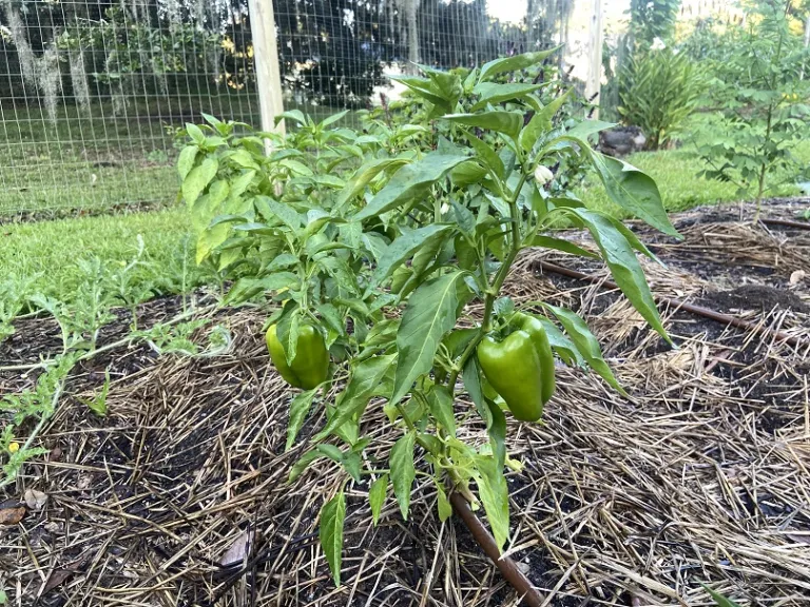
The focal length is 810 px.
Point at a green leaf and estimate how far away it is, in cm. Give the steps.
Pixel: (623, 266)
Endpoints: (586, 209), (670, 343)
Span in pixels = sqrt((670 - 586)**2 + (343 - 209)**2) = 158 px
Actual span ~ 12.6 cm
Distance from the camera = focal length * actual span / span in pixels = 810 * 12.6 / 158 = 64.6 cm
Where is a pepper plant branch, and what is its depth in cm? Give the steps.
Pixel: (494, 286)
Endpoints: (454, 395), (525, 174)
Span in pixels = sqrt((525 - 454)**2 + (395 - 174)**2) = 232 px
Actual span ~ 21.1 cm
Distance from the camera = focal length * actual span / span in pixels = 810 * 21.1 / 232 = 73.7 cm
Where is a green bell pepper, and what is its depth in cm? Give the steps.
Pixel: (520, 367)
Endpoints: (513, 316), (528, 421)
Span in pixels = sqrt((528 - 513)**2 + (421 - 316)**2) = 106 px
Actual span ~ 9.3 cm
Distance from the camera = focal length * actual span / span in pixels = 810 * 9.3 / 106 = 71.1 cm
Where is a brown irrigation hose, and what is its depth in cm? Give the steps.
Pixel: (678, 305)
Endpoints: (537, 262), (801, 343)
Span in pixels = sqrt((801 - 537)**2 + (343 - 262)**2) = 276 px
Actual span ~ 51.2 cm
Distance from the camera = focal length * actual span / span in pixels = 810 * 51.2 / 276 = 150.3 cm
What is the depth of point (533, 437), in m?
1.112
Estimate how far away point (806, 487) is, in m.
1.093
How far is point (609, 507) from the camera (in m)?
0.992
